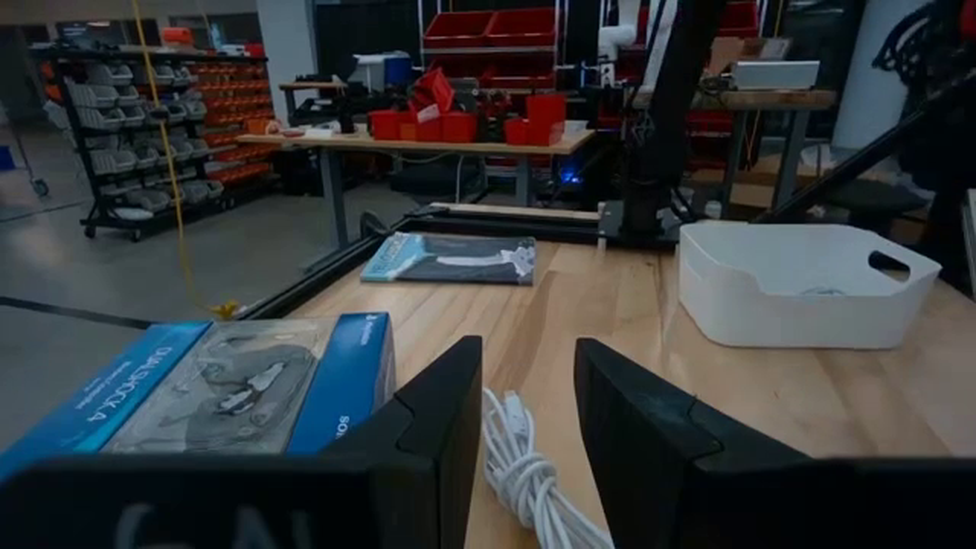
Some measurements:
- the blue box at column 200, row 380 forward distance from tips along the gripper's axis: 173 millimeters
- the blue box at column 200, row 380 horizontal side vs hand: left
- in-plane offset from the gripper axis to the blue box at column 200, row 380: 196 millimeters left and 111 millimeters down
